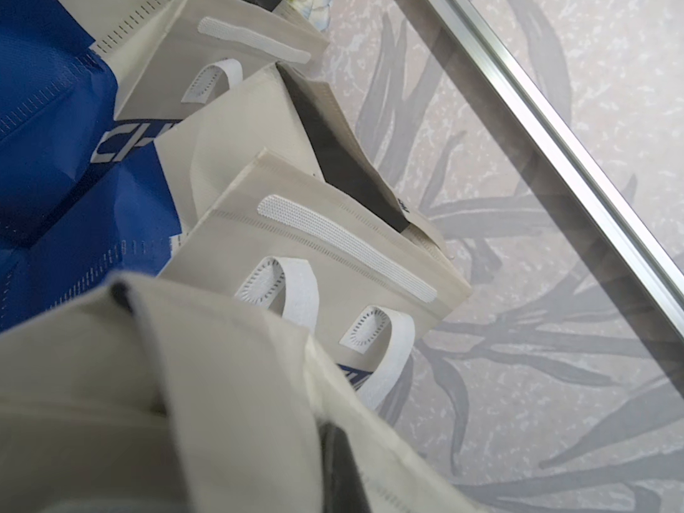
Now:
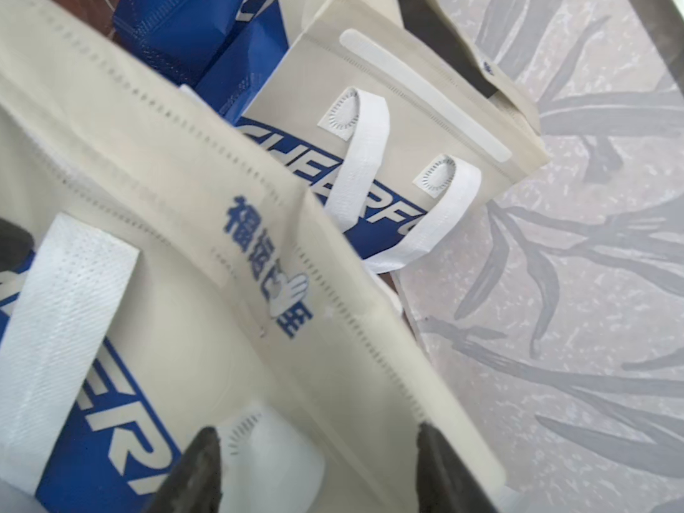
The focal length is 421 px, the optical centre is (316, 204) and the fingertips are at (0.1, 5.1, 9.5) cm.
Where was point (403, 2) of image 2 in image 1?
[319, 151]
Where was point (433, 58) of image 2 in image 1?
[358, 209]
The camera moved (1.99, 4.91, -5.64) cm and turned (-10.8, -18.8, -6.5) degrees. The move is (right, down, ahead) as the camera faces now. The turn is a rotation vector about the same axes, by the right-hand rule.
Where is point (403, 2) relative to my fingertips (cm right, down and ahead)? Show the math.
Same point in image 1: (319, 151)
Lens distortion: small
Corrected for the turn = (319, 151) rotated by (10.8, 18.8, 6.5) degrees = (478, 70)
Shift in x = 478 - 403 = 75 px
Pixels from centre = 478 - 316 = 162 px
Depth = (focal length × move right - pixels from centre × move ahead) / shift = (421 × 1.99 - 162 × (-5.64)) / 75 = (837.79 - (-913.68)) / 75 = 1751.47 / 75 = 23.4 cm
Right of the camera ≈ 4.8 cm
Down from the camera ≈ -10.4 cm
From the fingertips = (right, down, depth) - fingertips = (4.8, -10.4, 23.4) - (0.1, 5.1, 9.5) = (4.7, -15.5, 13.9) cm
Would the fingertips close on that exact spot? no
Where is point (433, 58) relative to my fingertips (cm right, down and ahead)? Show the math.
Same point in image 1: (358, 209)
Lens distortion: small
Corrected for the turn = (358, 209) rotated by (10.8, 18.8, 6.5) degrees = (514, 139)
Shift in x = 514 - 433 = 81 px
Pixels from centre = 514 - 316 = 198 px
Depth = (focal length × move right - pixels from centre × move ahead) / shift = (421 × 1.99 - 198 × (-5.64)) / 81 = (837.79 - (-1116.72)) / 81 = 1954.51 / 81 = 24.1 cm
Right of the camera ≈ 6.8 cm
Down from the camera ≈ -7.8 cm
From the fingertips = (right, down, depth) - fingertips = (6.8, -7.8, 24.1) - (0.1, 5.1, 9.5) = (6.7, -12.9, 14.6) cm
Would the fingertips close on that exact spot? no
